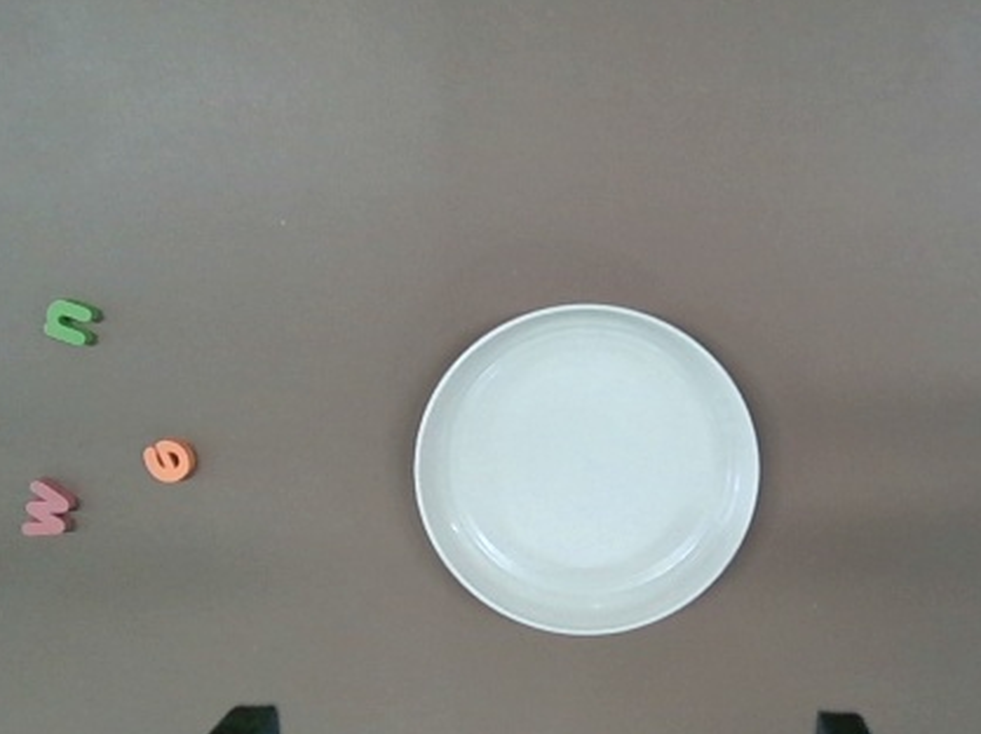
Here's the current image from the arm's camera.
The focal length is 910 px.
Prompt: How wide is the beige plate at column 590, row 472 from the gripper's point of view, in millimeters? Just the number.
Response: 200

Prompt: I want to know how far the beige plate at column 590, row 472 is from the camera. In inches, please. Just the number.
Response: 21.4

